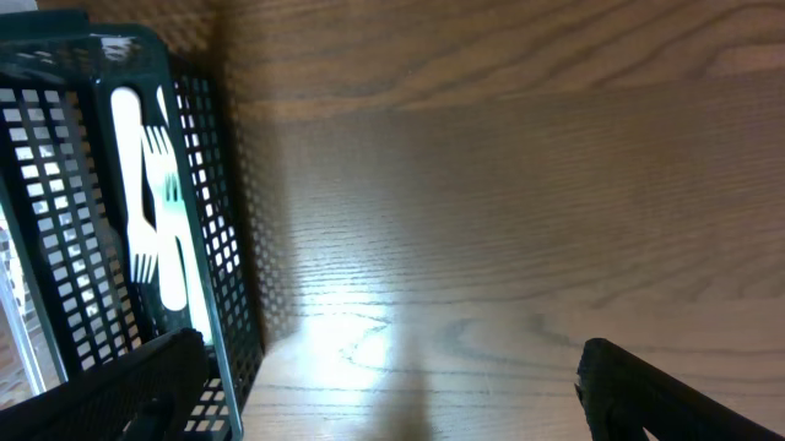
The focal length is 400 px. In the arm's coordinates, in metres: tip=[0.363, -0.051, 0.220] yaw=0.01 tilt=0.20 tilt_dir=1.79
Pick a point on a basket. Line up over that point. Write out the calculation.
Basket: pixel (71, 59)
Going straight down, the gripper lands at: (402, 195)
Gap right in the picture ≈ -0.215 m
Gap up in the picture ≈ 0.096 m
Picture right, in the arm's axes = (cos(yaw), sin(yaw)) = (cos(0.01), sin(0.01)) = (1.000, 0.010)
Picture up, in the arm's axes = (-sin(yaw), cos(yaw)) = (-0.010, 1.000)
Move = gap right * picture right + gap up * picture up = -0.215 * (1.000, 0.010) + 0.096 * (-0.010, 1.000) = (-0.216, 0.094) m
Goal = tip + move = (0.363, -0.051) + (-0.216, 0.094) = (0.147, 0.043) m
Distance to move = sqrt((-0.216)^2 + 0.094^2) = 0.236 m
Already lined up (within 0.02 m)? 0.236 >= 0.02, so no
